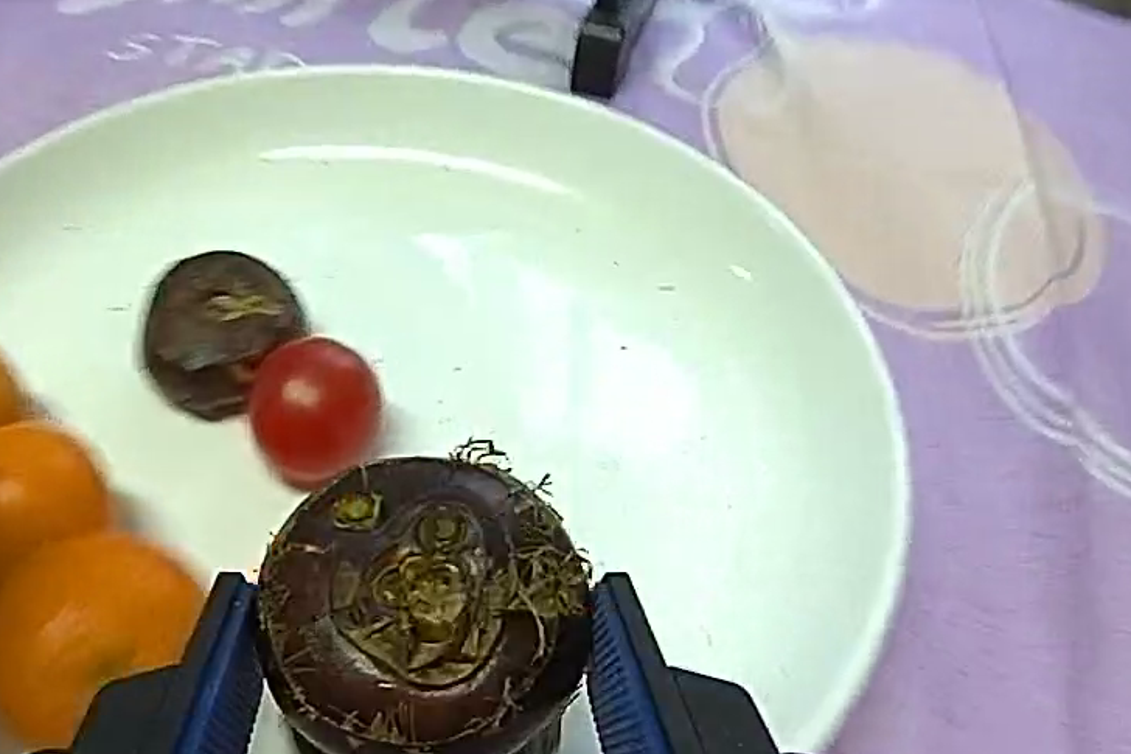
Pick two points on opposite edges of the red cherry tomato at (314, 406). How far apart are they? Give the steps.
Actual size ≈ 2.9 cm
Edge pixels: (259, 444), (370, 369)
Size in the image = √((370 - 259)² + (444 - 369)²) = 134 px
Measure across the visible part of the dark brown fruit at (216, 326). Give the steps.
Actual size ≈ 3.9 cm
Edge pixels: (163, 393), (265, 266)
Size in the image = √((265 - 163)² + (393 - 266)²) = 163 px
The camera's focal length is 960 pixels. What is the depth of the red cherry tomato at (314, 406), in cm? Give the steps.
Depth = focal length · actual size / size in the image = 960 · 2.9 / 134 = 20.8 cm
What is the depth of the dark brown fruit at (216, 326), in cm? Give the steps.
Depth = focal length · actual size / size in the image = 960 · 3.9 / 163 = 23.0 cm
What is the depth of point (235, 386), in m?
0.22
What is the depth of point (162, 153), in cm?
28.2
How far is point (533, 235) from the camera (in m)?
0.27
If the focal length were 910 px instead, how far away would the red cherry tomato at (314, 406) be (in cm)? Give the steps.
Depth = focal length · actual size / size in the image = 910 · 2.9 / 134 = 19.7 cm
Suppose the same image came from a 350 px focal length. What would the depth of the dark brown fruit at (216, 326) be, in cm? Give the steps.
Depth = focal length · actual size / size in the image = 350 · 3.9 / 163 = 8.4 cm
